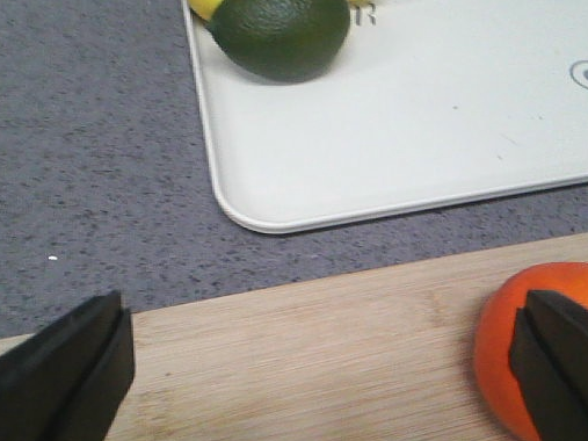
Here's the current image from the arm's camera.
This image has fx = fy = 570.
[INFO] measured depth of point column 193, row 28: 15.8 inches
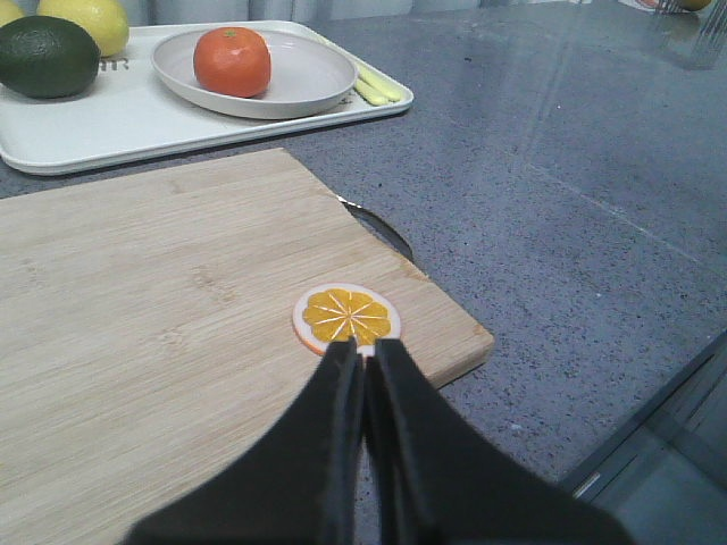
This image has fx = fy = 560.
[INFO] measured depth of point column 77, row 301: 11.3 inches
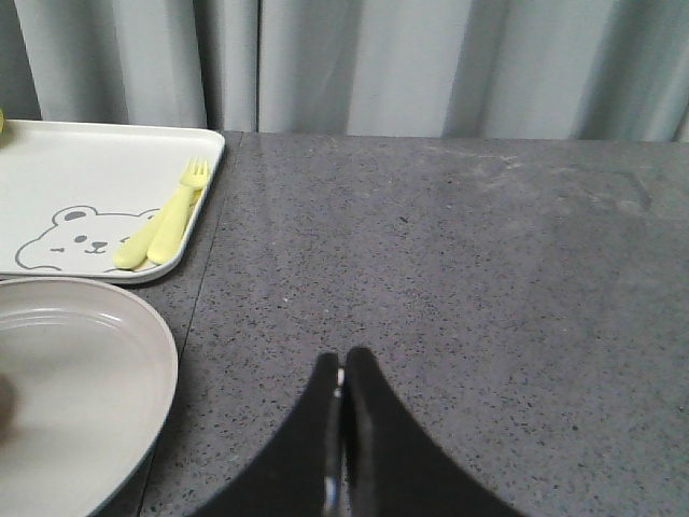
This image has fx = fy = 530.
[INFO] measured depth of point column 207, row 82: 24.7 inches
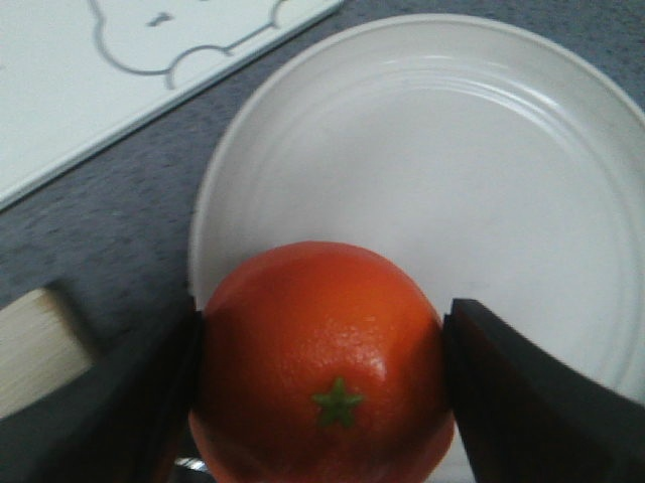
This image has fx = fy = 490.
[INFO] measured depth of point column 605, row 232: 8.6 inches
